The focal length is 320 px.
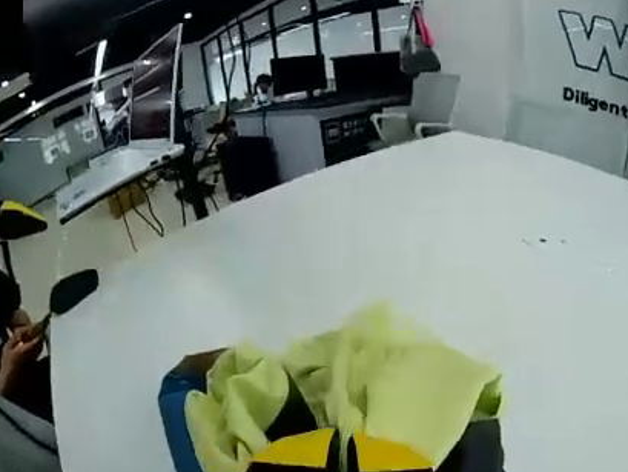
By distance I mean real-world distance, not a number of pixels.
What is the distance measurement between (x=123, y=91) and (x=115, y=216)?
9.929 feet

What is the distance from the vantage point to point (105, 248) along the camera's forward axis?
2.612m

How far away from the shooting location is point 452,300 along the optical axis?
0.291 m

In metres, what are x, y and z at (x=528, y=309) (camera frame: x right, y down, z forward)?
(0.209, 0.065, 0.259)

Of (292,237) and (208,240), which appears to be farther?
(208,240)

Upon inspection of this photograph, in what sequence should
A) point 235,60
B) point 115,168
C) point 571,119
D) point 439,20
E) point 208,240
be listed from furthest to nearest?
point 235,60
point 439,20
point 571,119
point 115,168
point 208,240

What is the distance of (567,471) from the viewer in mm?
120

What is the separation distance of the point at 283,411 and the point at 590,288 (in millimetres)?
350

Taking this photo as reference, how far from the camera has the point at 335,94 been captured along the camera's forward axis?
278.5cm

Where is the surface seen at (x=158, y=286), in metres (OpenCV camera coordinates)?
(-0.208, 0.061, 0.394)

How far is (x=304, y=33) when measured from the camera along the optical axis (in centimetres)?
397.0

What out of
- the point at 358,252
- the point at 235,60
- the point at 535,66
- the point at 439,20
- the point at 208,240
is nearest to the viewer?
the point at 358,252

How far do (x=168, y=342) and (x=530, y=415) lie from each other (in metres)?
0.336

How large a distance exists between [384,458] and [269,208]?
504mm

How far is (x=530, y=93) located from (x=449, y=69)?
2.174 feet

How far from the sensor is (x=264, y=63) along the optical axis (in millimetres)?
4747

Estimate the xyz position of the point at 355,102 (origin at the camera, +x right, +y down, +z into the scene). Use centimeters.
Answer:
(28.0, -97.1, 218.4)

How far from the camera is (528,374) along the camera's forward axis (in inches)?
7.80

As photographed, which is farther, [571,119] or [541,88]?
[541,88]

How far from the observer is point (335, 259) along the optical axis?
0.384 metres

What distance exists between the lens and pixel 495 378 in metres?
0.154

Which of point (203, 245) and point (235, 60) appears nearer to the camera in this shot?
point (203, 245)

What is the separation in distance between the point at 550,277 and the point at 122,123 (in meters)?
4.620
